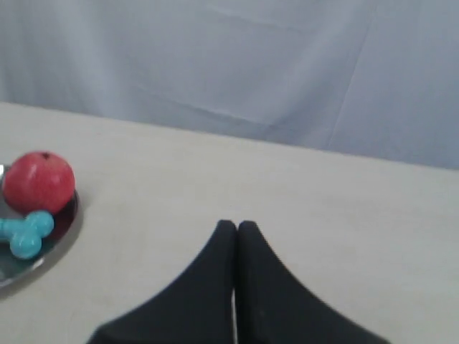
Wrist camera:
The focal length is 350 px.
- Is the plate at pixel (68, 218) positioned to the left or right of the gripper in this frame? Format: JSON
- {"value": "left"}
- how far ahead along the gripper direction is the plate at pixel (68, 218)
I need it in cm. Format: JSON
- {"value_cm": 30.0}
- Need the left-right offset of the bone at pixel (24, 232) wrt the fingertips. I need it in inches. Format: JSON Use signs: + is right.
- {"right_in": -8.9}
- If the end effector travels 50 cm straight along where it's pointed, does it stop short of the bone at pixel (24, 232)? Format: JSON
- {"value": false}
